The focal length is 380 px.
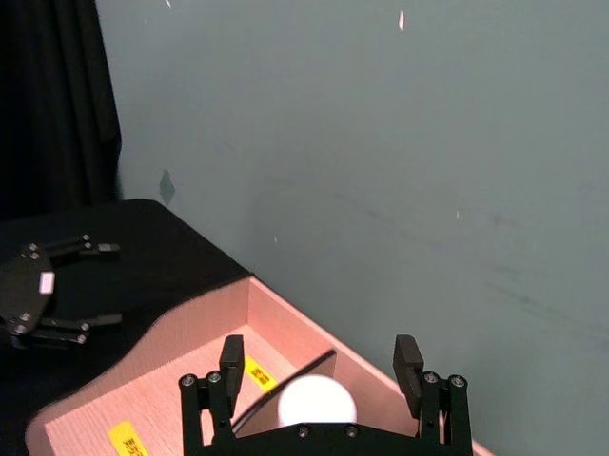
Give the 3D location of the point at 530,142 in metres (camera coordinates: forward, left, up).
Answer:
(0.283, -0.174, 0.066)

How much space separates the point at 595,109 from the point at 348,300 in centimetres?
30.8

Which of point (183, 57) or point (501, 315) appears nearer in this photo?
point (501, 315)

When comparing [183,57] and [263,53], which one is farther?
[183,57]

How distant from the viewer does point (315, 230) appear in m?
0.48

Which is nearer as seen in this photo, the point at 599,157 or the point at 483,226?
the point at 599,157

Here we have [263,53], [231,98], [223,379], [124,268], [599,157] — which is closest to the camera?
[223,379]

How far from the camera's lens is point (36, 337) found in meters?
0.28

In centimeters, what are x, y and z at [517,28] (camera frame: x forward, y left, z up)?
(27.2, -15.8, 14.7)

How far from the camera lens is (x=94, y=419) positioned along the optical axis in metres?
0.26

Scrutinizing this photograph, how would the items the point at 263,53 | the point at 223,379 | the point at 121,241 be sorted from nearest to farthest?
the point at 223,379 → the point at 263,53 → the point at 121,241

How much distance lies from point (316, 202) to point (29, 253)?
29.8 centimetres

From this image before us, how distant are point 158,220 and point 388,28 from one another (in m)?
0.56

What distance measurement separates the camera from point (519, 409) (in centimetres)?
33.8

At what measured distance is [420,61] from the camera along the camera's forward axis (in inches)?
12.99

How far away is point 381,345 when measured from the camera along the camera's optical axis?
44.3cm

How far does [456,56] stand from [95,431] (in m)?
0.39

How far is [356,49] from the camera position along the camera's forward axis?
0.38m

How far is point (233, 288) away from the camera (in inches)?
13.23

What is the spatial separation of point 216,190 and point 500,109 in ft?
1.50

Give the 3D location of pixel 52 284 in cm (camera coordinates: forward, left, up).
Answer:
(30.9, 20.7, -4.7)

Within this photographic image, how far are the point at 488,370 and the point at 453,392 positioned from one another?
0.868ft

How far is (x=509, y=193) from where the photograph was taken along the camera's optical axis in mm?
302
